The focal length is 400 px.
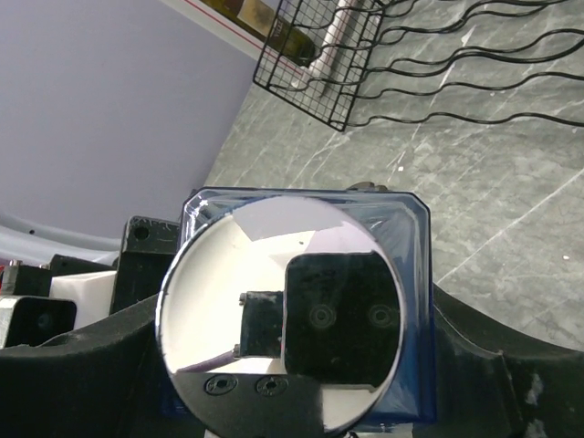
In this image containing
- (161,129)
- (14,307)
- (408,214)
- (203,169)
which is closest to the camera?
(408,214)

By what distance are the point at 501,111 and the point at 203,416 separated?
1.275ft

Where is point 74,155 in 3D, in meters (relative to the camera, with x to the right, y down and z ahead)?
(-0.409, -0.120, 0.782)

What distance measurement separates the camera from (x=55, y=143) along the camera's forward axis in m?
0.760

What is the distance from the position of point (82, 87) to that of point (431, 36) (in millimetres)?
611

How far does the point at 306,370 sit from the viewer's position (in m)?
0.077

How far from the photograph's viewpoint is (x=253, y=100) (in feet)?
2.710

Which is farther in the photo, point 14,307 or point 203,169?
point 203,169

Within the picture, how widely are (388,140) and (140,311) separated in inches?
16.85

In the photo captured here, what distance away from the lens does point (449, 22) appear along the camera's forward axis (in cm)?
44.9

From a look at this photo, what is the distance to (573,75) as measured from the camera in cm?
30.2

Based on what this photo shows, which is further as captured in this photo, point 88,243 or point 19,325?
point 88,243

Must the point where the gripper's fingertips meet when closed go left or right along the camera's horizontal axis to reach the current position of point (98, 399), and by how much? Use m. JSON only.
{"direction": "left", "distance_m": 0.038}

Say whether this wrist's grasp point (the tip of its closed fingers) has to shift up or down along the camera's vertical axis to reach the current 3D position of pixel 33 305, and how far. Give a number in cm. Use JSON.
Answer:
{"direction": "down", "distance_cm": 2.5}

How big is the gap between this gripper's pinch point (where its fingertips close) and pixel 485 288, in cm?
24.4

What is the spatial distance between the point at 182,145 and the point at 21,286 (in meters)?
0.681

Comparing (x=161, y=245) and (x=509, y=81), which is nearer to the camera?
(x=161, y=245)

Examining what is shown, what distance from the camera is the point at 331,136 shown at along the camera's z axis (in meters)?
0.570

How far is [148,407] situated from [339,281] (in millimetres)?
45

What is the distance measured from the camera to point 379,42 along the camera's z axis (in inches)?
21.34

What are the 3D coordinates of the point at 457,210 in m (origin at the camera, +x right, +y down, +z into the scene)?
(0.161, -0.008, 0.372)

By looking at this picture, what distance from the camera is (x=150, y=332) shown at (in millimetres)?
83

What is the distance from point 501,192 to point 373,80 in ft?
0.861

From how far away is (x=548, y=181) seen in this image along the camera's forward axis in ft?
1.018

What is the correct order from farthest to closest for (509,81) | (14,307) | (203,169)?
(203,169) → (509,81) → (14,307)

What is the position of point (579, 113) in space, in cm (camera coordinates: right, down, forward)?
(23.8, -8.7, 30.4)

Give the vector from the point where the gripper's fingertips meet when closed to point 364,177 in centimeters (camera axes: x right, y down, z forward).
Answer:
(8.3, -7.0, 34.1)
